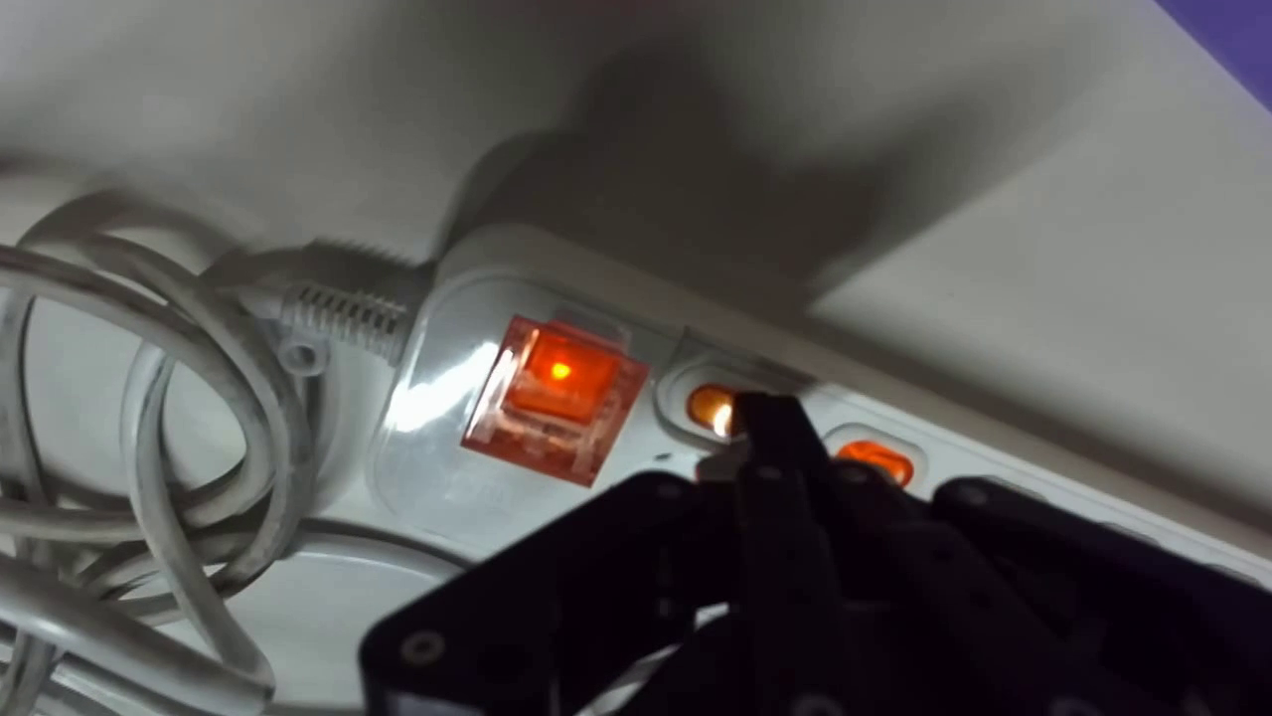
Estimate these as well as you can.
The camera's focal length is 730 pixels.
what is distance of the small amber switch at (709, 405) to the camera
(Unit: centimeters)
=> 17.1 centimeters.
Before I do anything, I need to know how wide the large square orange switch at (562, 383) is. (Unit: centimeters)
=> 3.3 centimeters.
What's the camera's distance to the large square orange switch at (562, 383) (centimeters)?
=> 16.4 centimeters.
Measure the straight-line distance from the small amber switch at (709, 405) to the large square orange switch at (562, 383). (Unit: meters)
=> 0.035 meters.
